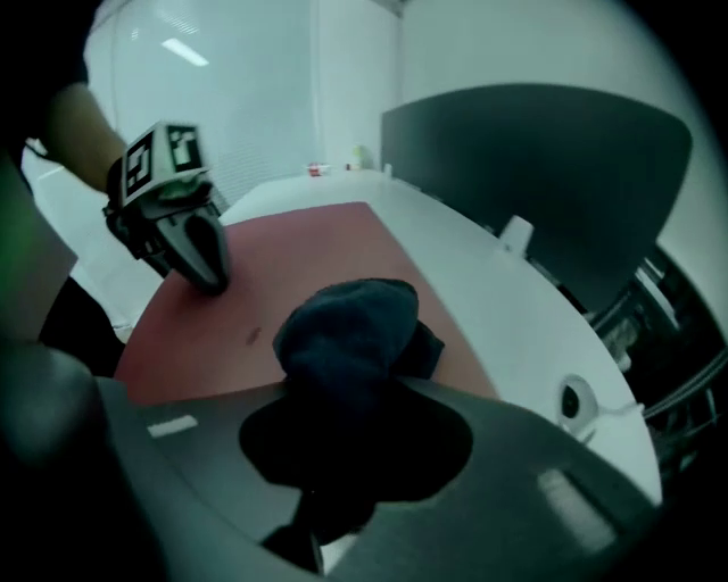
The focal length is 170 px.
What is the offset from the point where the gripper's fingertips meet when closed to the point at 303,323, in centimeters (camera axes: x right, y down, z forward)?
(-2.6, -3.4, -1.8)

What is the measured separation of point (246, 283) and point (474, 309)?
0.858ft

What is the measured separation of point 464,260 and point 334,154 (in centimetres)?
94.5

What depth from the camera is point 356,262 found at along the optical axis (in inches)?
8.28

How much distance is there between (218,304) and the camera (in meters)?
0.166

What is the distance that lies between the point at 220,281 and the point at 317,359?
0.619 ft

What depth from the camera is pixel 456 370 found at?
11.6cm

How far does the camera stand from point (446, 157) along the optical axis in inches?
11.75

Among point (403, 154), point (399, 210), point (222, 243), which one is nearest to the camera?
point (222, 243)

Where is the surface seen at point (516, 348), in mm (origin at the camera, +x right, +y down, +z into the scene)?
(141, 56, 122)

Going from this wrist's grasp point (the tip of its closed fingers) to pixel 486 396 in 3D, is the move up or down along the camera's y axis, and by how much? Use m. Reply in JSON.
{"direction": "down", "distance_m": 0.028}

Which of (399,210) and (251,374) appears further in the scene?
(399,210)

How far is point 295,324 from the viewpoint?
8.9cm

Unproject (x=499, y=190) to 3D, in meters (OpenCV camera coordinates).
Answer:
(0.218, -0.156, 0.210)

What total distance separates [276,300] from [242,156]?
1089mm

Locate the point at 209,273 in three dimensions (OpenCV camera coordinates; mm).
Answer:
(-180, -17, 161)

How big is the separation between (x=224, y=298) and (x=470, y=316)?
0.271m

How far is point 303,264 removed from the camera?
0.210 metres

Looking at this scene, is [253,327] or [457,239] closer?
[253,327]

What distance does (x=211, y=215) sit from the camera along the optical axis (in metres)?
0.174

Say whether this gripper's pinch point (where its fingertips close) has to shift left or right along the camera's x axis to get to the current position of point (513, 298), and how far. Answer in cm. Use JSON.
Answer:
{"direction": "right", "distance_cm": 18.2}

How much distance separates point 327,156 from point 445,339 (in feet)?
3.415

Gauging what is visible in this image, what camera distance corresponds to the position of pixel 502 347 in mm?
125

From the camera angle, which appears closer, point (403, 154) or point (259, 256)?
point (259, 256)

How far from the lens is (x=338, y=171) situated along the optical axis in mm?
816

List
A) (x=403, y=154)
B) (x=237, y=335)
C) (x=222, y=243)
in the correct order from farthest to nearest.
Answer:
(x=403, y=154) → (x=222, y=243) → (x=237, y=335)

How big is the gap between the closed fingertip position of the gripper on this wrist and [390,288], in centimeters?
5.8
